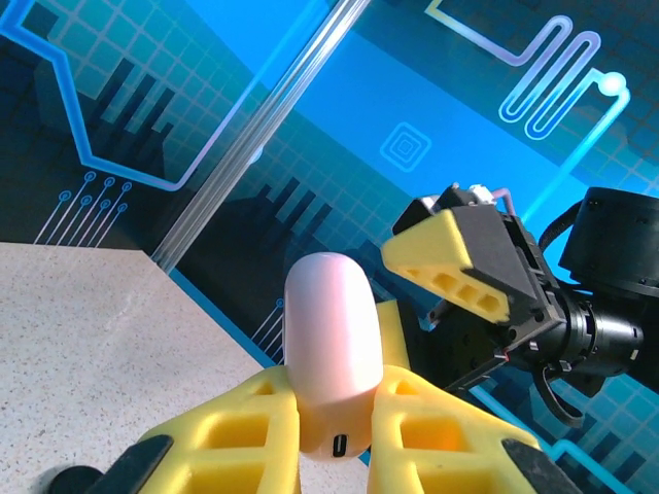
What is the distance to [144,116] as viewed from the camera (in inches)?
23.18

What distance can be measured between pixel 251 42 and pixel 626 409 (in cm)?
85.5

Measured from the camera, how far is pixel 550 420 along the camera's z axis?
0.666 metres

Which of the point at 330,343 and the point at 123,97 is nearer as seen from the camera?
the point at 330,343

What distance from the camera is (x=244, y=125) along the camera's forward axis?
790 mm

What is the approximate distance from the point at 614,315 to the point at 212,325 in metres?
0.622

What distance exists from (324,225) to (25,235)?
18.63 inches

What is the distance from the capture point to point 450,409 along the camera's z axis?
7.1 cm

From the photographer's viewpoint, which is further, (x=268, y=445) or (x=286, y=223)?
(x=286, y=223)

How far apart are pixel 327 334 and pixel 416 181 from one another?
0.689m

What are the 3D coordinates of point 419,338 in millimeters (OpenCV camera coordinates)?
(61, 62, 269)

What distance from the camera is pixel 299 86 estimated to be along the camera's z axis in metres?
0.787

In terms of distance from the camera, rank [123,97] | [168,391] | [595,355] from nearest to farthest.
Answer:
[595,355] < [168,391] < [123,97]

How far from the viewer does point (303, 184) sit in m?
0.793

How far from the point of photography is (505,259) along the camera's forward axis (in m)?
0.185

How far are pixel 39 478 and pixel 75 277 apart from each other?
31.9 centimetres

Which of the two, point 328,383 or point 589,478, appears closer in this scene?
point 328,383

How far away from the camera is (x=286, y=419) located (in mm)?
69

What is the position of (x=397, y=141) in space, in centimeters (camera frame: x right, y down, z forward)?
(12.8, -19.6, 74.9)

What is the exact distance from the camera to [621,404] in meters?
0.640

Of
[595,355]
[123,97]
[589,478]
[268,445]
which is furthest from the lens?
[589,478]

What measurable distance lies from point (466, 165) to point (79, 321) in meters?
0.646

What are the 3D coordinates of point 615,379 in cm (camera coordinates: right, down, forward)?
(46.3, 21.5, 64.3)
